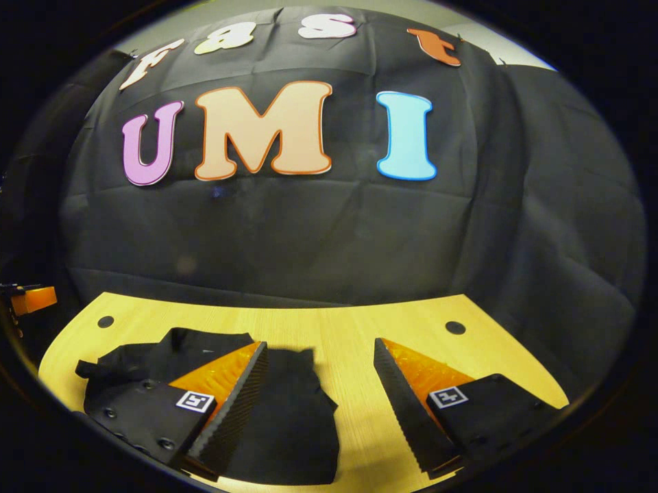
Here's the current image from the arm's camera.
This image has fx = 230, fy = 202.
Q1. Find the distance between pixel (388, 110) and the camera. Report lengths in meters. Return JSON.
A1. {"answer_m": 0.472}

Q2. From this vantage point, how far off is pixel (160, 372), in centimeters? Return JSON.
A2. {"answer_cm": 23.0}

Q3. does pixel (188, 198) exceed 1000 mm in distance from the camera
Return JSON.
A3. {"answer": false}

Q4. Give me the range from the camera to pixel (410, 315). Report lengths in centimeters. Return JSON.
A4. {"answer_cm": 48.4}

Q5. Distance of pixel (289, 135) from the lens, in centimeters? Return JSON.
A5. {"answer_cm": 49.6}

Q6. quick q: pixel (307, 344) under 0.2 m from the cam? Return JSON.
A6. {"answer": false}

